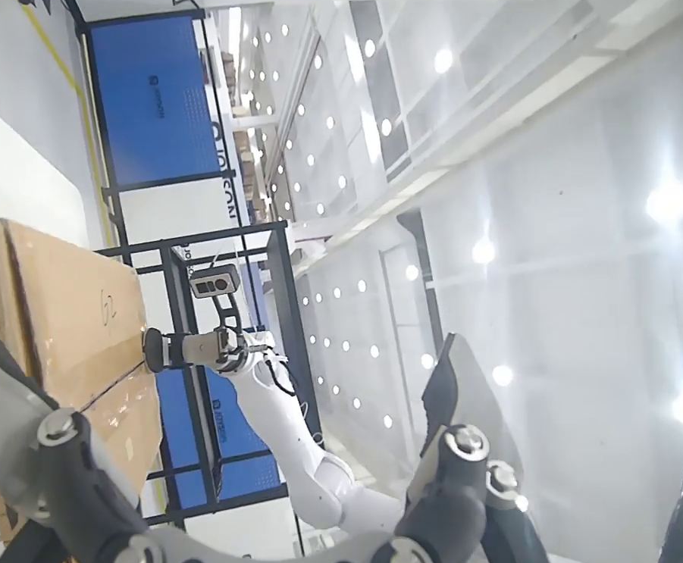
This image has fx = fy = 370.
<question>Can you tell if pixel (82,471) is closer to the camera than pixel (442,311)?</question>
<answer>Yes</answer>
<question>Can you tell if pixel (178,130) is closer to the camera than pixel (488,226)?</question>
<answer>Yes</answer>
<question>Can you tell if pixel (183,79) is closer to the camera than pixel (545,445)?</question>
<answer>Yes</answer>
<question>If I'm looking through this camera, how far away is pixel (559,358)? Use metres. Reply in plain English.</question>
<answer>Close to 4.50 m.</answer>
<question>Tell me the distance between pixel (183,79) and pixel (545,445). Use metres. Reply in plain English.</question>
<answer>It's about 5.56 m.</answer>
